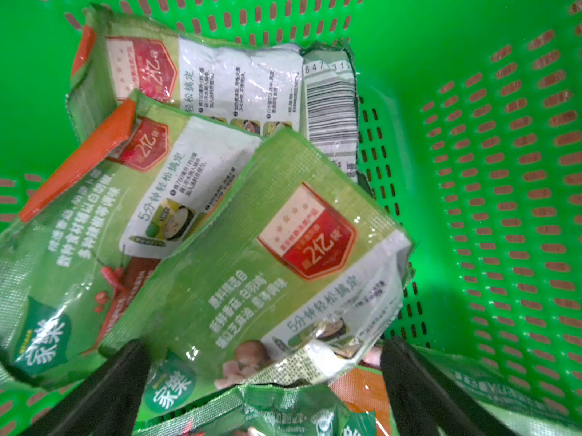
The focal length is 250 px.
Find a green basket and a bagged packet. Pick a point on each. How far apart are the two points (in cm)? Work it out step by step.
Green basket: pixel (493, 156), depth ≈ 11.8 cm
Bagged packet: pixel (228, 82), depth ≈ 11.9 cm
Difference across the image ≈ 13.3 cm
Depth difference = 11.9 − 11.8 = 0.1 cm
Total distance = √(difference across the image² + depth difference²) = √(13.3² + 0.1²) = 13.3 cm
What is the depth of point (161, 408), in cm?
9.1
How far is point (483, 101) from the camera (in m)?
0.117
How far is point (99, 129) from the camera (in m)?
0.099
